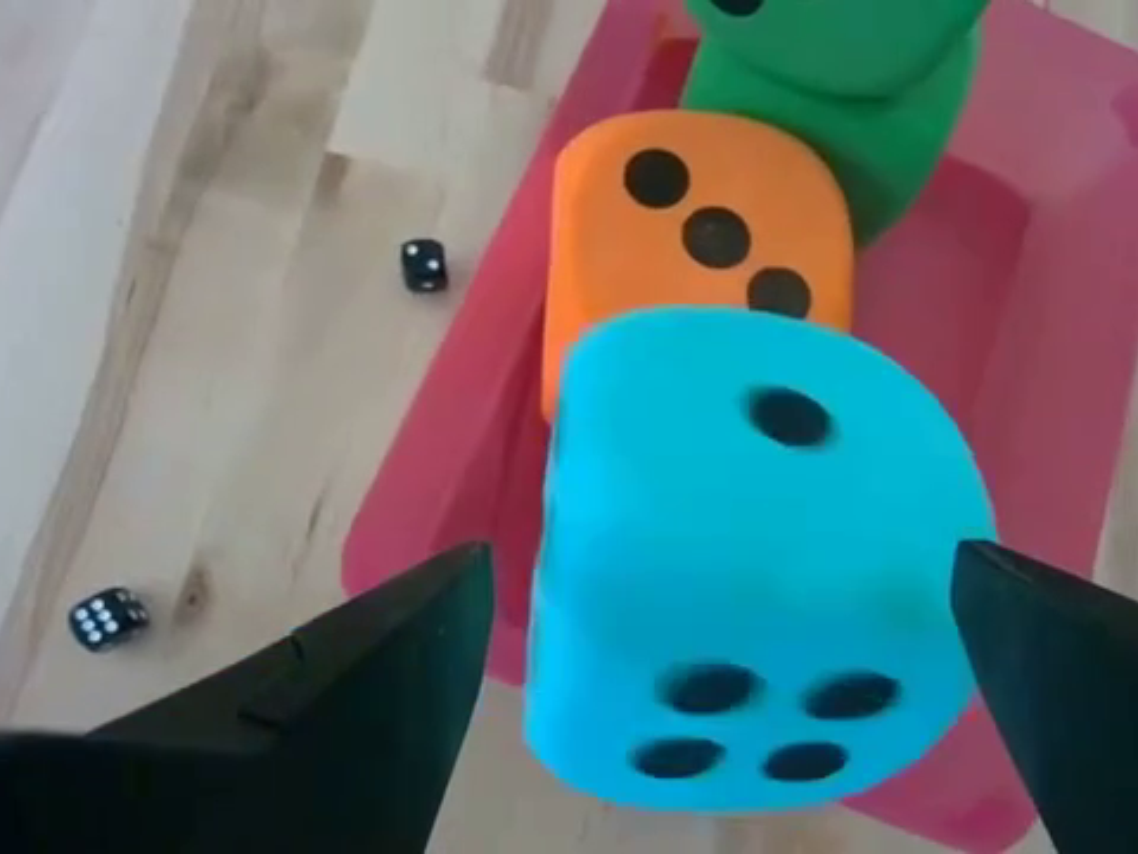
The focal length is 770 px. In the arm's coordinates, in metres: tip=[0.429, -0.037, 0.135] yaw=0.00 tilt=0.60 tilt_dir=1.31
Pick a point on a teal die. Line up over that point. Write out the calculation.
Teal die: at (766, 494)
Going straight down, the gripper lands at: (713, 572)
Gap right in the image ≈ 0.010 m
Gap up in the image ≈ 0.013 m
Image right, in the arm's axes = (cos(yaw), sin(yaw)) = (cos(0.00), sin(0.00)) = (1.000, 0.000)
Image up, in the arm's axes = (-sin(yaw), cos(yaw)) = (0.000, 1.000)
Move = gap right · image right + gap up · image up = 0.010 · (1.000, 0.000) + 0.013 · (0.000, 1.000) = (0.010, 0.013) m
Goal = tip + move = (0.429, -0.037) + (0.010, 0.013) = (0.439, -0.024) m
Length of the move = √(0.010² + 0.013²) = 0.016 m
Lined up before moving (within 0.02 m)? 0.016 < 0.02, so yes
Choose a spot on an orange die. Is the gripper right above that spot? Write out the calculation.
Orange die: at (698, 200)
Going straight down, the gripper lands at: (713, 572)
Gap right in the image ≈ 0.010 m
Gap up in the image ≈ 0.096 m
Image right, in the arm's axes = (cos(yaw), sin(yaw)) = (cos(0.00), sin(0.00)) = (1.000, 0.000)
Image up, in the arm's axes = (-sin(yaw), cos(yaw)) = (0.000, 1.000)
Move = gap right · image right + gap up · image up = 0.010 · (1.000, 0.000) + 0.096 · (0.000, 1.000) = (0.010, 0.096) m
Goal = tip + move = (0.429, -0.037) + (0.010, 0.096) = (0.439, 0.059) m
Length of the move = √(0.010² + 0.096²) = 0.097 m
Lined up (within 0.02 m)? 0.097 ≥ 0.02, so no
